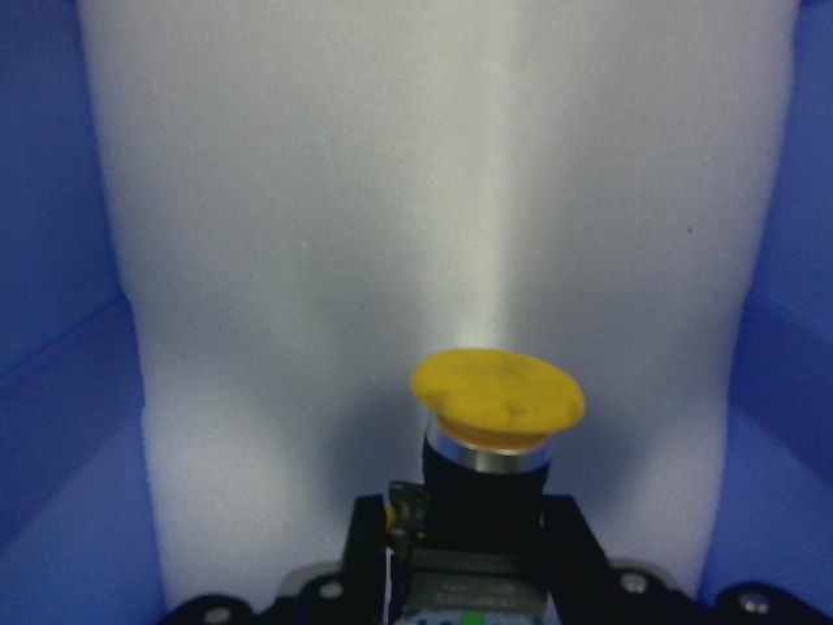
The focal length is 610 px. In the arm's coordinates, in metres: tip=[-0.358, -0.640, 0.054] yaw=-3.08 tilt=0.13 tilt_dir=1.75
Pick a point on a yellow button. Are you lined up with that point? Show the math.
Yellow button: pixel (492, 396)
Spot straight below the gripper: (463, 530)
Gap right in the image ≈ 0.007 m
Gap up in the image ≈ 0.041 m
Image right, in the arm's axes = (cos(yaw), sin(yaw)) = (cos(-3.08), sin(-3.08)) = (-0.998, -0.062)
Image up, in the arm's axes = (-sin(yaw), cos(yaw)) = (0.062, -0.998)
Move = gap right · image right + gap up · image up = 0.007 · (-0.998, -0.062) + 0.041 · (0.062, -0.998) = (-0.004, -0.041) m
Target = tip + move = (-0.358, -0.640) + (-0.004, -0.041) = (-0.362, -0.681) m
Length of the move = √((-0.004)² + (-0.041)²) = 0.041 m
Lined up (within 0.02 m)? 0.041 ≥ 0.02, so no
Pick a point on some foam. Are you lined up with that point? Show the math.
Foam: pixel (357, 189)
Spot straight below the gripper: (463, 530)
Gap right in the image ≈ -0.026 m
Gap up in the image ≈ 0.088 m
Image right, in the arm's axes = (cos(yaw), sin(yaw)) = (cos(-3.08), sin(-3.08)) = (-0.998, -0.062)
Image up, in the arm's axes = (-sin(yaw), cos(yaw)) = (0.062, -0.998)
Move = gap right · image right + gap up · image up = -0.026 · (-0.998, -0.062) + 0.088 · (0.062, -0.998) = (0.031, -0.086) m
Target = tip + move = (-0.358, -0.640) + (0.031, -0.086) = (-0.327, -0.726) m
Length of the move = √(0.031² + (-0.086)²) = 0.091 m
Lined up (within 0.02 m)? 0.091 ≥ 0.02, so no
